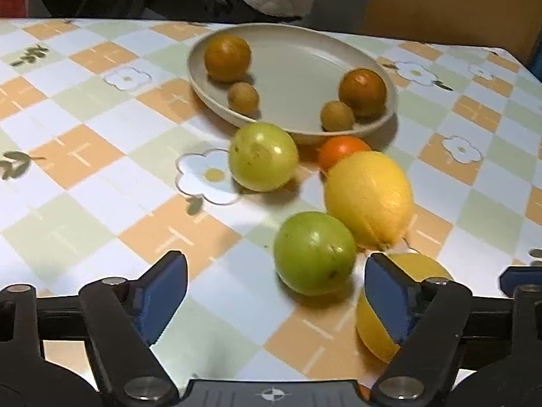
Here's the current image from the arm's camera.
**Is the green fruit at pixel x=314, y=248 narrow enough to fit between gripper fingers opened all the way to 2 cm?**
No.

**The beige plate at pixel x=298, y=65 is the goal: which vertical direction on screen gets the green fruit at pixel x=314, y=248 there?**
Up.

**hey, quick one: if someone slid the green fruit at pixel x=314, y=248 over to the beige plate at pixel x=298, y=65, would it be getting closer to the camera or farther from it?**
Farther.

